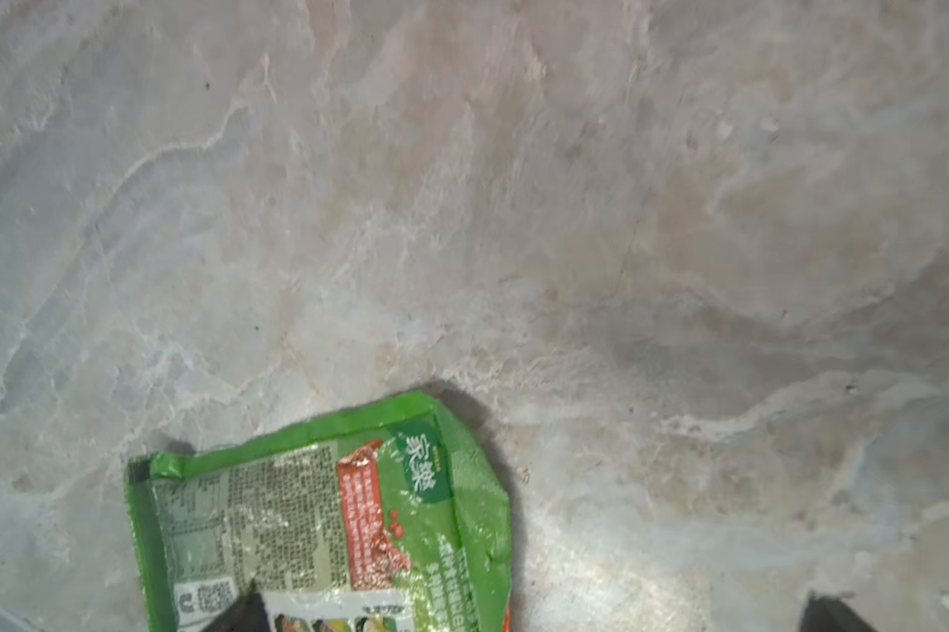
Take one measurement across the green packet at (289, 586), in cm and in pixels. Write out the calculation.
Real size ≈ 14.5 cm
Opposite edges: (145, 596), (509, 572)
Apparent size = √((509 − 145)² + (596 − 572)²) = 365 px
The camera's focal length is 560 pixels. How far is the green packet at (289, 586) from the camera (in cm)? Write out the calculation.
Distance = focal length × real size / apparent size = 560 × 14.5 / 365 = 22.2 cm
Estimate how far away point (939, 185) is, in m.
0.192
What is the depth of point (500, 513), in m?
0.203
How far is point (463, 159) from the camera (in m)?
0.215
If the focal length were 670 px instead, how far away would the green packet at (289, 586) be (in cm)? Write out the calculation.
Distance = focal length × real size / apparent size = 670 × 14.5 / 365 = 26.6 cm
